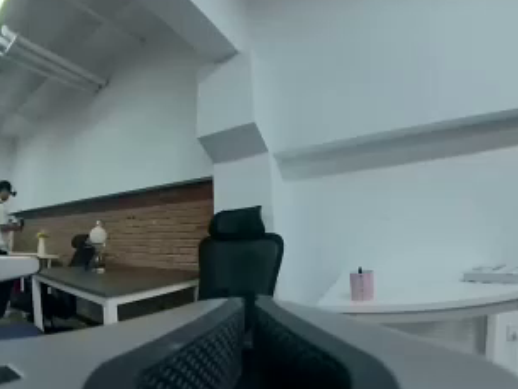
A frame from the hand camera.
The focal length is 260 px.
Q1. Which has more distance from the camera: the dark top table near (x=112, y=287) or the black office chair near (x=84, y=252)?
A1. black office chair

